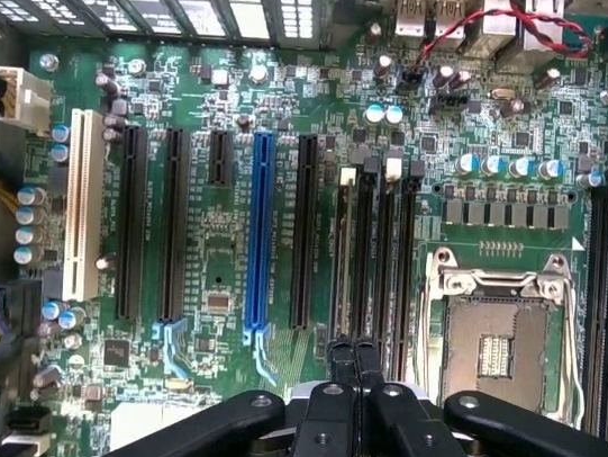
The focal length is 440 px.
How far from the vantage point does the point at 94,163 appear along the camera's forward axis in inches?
8.04

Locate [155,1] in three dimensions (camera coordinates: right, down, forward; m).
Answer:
(-0.059, -0.090, 0.177)

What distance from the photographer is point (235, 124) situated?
0.213m

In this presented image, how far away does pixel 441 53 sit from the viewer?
21.0 centimetres

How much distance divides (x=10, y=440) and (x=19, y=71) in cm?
16.7

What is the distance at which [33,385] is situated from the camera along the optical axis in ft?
0.671

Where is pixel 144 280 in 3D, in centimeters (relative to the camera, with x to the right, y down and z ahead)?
(-7.6, 2.5, 21.3)

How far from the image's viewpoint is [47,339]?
0.214 m

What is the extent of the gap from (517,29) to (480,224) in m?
0.086

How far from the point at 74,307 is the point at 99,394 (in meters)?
0.043

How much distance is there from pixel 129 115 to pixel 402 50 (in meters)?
0.135

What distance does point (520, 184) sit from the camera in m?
0.210

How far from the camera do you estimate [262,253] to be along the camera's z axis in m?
0.202

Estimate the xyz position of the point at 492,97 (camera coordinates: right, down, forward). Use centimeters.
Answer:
(9.1, -6.3, 21.1)

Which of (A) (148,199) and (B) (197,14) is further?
(A) (148,199)

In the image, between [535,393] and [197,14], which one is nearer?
[197,14]

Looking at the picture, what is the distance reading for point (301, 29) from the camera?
19.1 cm

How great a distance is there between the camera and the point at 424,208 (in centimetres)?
21.1

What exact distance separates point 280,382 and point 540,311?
13.0 cm
